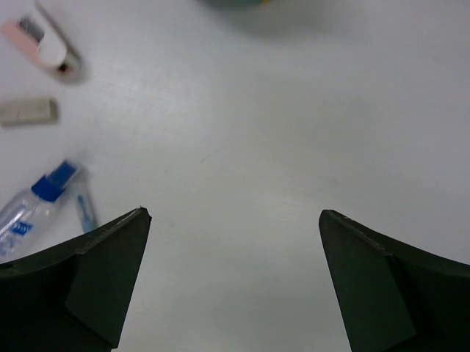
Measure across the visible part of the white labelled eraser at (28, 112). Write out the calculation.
True size ≈ 2.2 cm
Opposite edges: (27, 99), (29, 123)
Apparent size = √((29 - 27)² + (123 - 99)²) = 24 px
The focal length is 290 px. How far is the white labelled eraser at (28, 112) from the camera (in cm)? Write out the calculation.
Depth = focal length · true size / apparent size = 290 · 2.2 / 24 = 26.6 cm
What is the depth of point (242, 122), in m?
0.29
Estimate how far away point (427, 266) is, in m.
0.07
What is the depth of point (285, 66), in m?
0.29
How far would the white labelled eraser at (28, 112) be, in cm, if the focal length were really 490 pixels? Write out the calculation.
Depth = focal length · true size / apparent size = 490 · 2.2 / 24 = 44.9 cm
